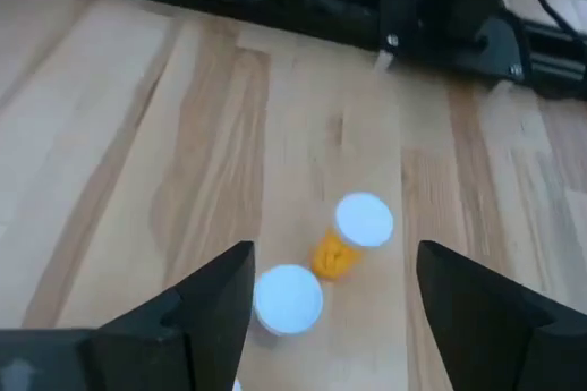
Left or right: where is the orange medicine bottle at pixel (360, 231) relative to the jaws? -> right
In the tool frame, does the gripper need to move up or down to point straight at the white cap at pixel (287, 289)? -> down
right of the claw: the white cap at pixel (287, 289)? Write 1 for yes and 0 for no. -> 0
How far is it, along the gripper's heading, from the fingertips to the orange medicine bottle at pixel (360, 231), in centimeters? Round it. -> approximately 5 centimeters
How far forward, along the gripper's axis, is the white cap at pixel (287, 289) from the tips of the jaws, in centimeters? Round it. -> approximately 2 centimeters
